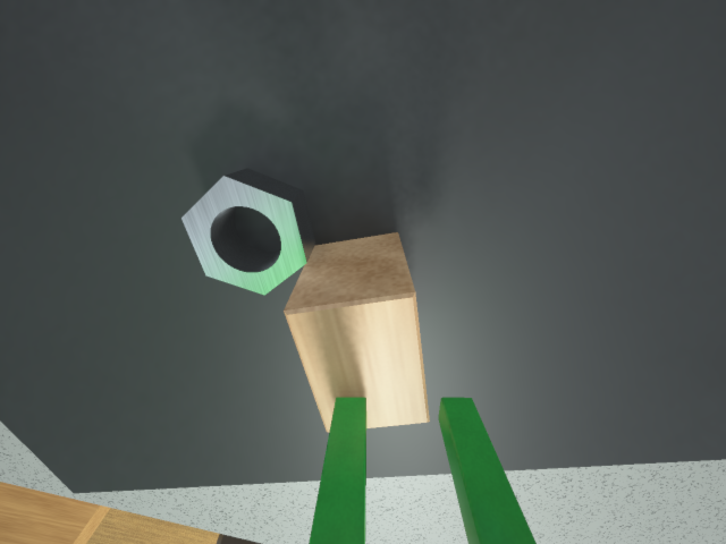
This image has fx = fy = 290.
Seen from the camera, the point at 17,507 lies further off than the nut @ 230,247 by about 82.0 centimeters.
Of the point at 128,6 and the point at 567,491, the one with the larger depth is the point at 567,491.
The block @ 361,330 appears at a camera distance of 8.0 centimeters.
